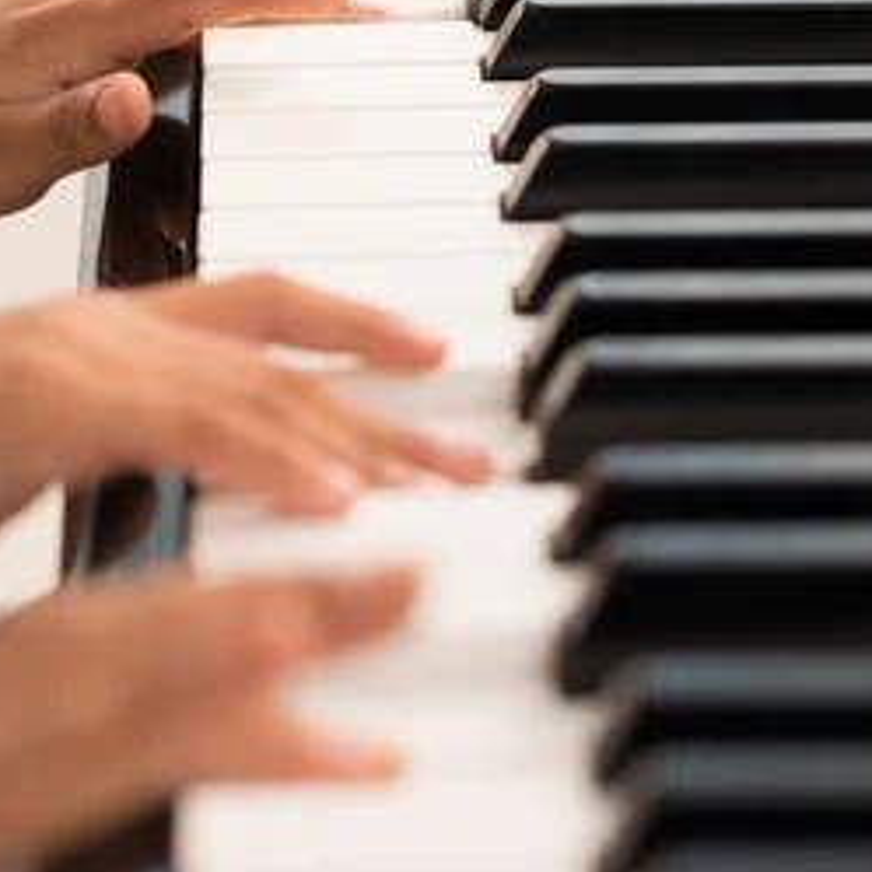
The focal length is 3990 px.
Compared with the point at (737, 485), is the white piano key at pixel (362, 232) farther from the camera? Yes
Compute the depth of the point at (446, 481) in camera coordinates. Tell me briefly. 22.7 in from the camera.
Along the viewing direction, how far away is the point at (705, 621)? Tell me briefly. Close to 21.2 in.
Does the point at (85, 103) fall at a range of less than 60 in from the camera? Yes
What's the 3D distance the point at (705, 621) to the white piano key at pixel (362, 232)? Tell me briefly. About 4.7 in.
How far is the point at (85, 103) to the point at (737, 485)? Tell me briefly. Around 6.5 in.
